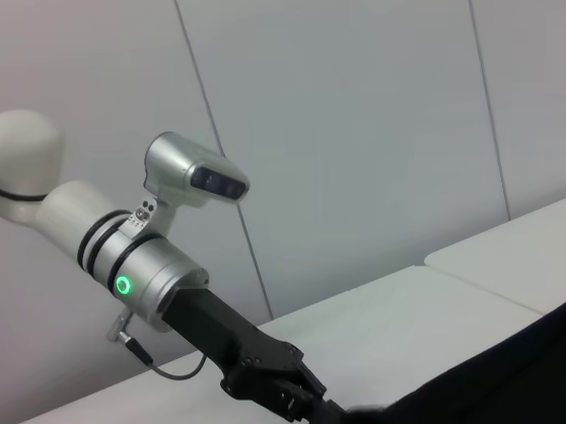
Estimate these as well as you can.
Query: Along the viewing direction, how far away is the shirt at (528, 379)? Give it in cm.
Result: Somewhere near 50.6 cm.
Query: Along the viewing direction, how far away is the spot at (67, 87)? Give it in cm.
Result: Somewhere near 71.3 cm.
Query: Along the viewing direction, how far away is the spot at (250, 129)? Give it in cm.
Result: Somewhere near 78.1 cm.
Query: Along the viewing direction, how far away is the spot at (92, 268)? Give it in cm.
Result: Somewhere near 48.9 cm.
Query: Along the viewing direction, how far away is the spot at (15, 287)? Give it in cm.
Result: Somewhere near 73.6 cm.
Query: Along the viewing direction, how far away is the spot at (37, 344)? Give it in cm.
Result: Somewhere near 75.7 cm.
